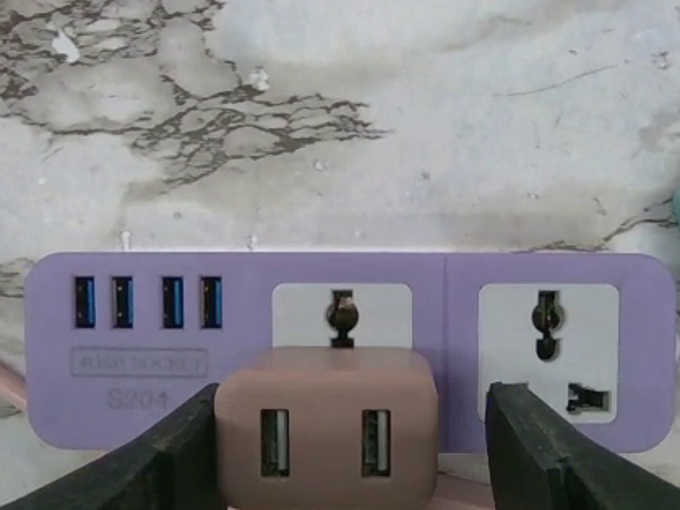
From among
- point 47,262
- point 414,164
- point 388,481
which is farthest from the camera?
point 414,164

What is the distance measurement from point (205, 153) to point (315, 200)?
0.034 metres

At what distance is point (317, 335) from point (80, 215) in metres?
0.085

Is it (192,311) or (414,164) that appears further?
(414,164)

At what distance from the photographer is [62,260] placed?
6.91 inches

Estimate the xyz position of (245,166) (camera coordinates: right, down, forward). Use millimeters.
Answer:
(-26, -24, 203)

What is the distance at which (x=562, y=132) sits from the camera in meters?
0.195

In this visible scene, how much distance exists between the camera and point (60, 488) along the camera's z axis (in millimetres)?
93

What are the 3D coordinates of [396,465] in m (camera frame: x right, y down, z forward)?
(0.010, 0.036, 0.119)

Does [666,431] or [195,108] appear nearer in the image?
[666,431]

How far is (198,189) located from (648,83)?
0.129 m

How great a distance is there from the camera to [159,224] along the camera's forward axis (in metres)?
0.205

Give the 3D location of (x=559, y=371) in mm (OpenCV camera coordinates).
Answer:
(49, 26, 154)

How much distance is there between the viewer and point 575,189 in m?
0.194

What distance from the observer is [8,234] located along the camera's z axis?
0.687 feet

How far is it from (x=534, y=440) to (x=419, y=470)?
2.3 centimetres

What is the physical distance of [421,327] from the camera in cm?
16.1

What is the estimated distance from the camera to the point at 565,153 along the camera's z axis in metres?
0.195

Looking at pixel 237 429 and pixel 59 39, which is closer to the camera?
pixel 237 429

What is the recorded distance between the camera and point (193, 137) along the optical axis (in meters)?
0.205

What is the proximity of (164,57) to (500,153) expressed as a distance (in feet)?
0.321

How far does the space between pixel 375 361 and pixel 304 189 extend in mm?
77

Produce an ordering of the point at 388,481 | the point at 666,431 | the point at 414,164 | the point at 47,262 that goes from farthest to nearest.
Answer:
1. the point at 414,164
2. the point at 47,262
3. the point at 666,431
4. the point at 388,481
